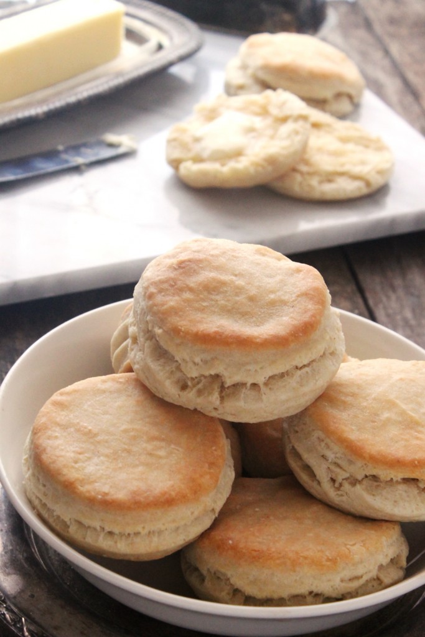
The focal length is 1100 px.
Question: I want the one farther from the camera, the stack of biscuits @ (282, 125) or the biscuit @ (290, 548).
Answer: the stack of biscuits

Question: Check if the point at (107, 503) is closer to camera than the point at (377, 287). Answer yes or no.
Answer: yes

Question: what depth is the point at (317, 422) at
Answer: 33.5 cm

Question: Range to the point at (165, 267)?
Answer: 34.1 cm

